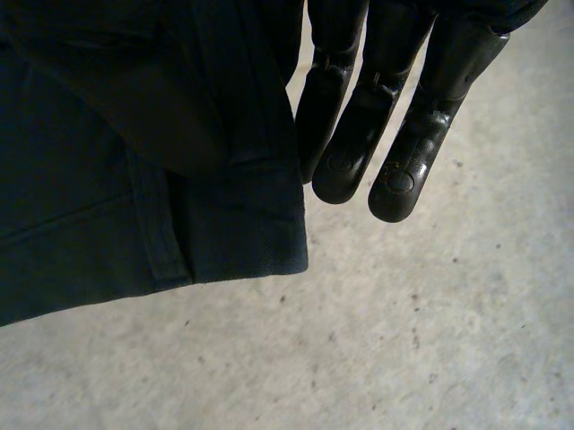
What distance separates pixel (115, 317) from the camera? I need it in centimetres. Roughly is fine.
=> 49 cm
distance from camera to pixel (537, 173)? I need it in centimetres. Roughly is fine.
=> 86 cm
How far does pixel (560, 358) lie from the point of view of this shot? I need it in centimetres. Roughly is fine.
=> 77 cm
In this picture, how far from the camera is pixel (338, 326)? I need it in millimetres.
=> 599 mm
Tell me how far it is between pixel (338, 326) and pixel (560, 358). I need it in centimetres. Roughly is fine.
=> 56 cm
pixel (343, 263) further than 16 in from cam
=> yes
